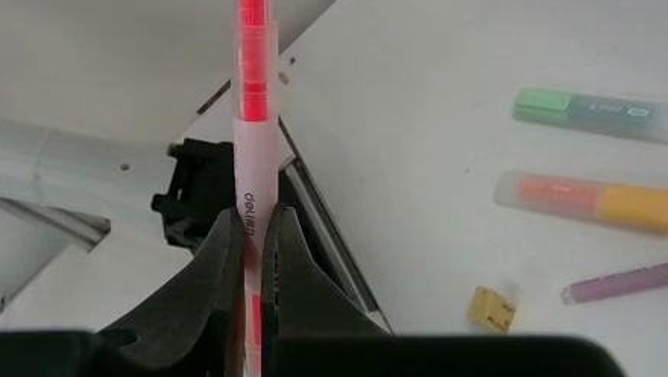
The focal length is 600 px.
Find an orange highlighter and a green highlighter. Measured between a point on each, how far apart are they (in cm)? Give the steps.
Orange highlighter: at (588, 202), depth: about 37.5 cm
Green highlighter: at (600, 114), depth: about 40.3 cm
Offset in the image plane: about 6.1 cm
Depth offset = 40.3 - 37.5 = 2.8 cm
Straight-line distance = sqrt(offset in the image plane^2 + depth offset^2) = sqrt(6.1^2 + 2.8^2) = 6.7 cm
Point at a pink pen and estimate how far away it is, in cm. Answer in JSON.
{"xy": [661, 274], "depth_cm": 33.3}
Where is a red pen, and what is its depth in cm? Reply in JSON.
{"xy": [249, 64], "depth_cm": 12.4}
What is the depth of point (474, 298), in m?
0.375
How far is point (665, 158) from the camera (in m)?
0.371
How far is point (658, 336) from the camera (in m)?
0.325
